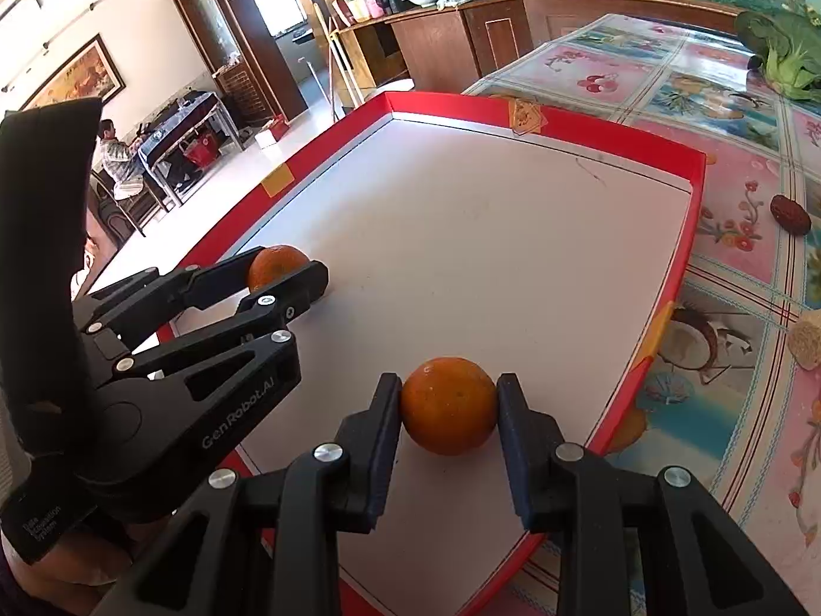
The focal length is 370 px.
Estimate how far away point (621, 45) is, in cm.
35.2
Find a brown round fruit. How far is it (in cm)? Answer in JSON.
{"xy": [447, 397], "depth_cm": 10.4}
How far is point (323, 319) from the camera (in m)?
0.175
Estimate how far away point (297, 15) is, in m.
3.517
